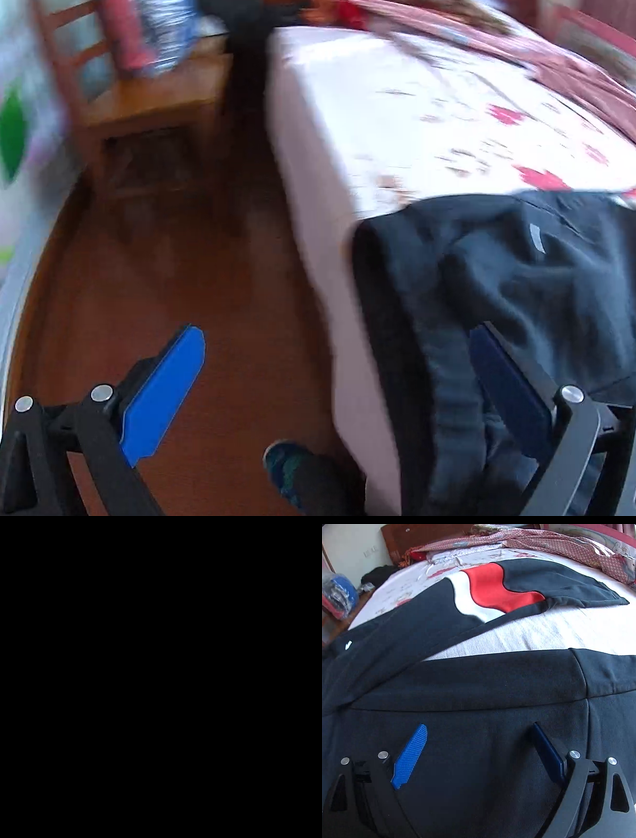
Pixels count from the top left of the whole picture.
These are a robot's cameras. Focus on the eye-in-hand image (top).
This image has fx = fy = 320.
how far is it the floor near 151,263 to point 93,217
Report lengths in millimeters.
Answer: 398 mm
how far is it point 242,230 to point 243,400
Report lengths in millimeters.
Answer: 543 mm
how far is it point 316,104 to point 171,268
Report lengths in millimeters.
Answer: 674 mm
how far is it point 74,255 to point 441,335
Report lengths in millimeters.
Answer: 1187 mm
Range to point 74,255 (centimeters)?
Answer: 91.8 cm
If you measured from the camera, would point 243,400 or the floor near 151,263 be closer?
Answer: Point 243,400
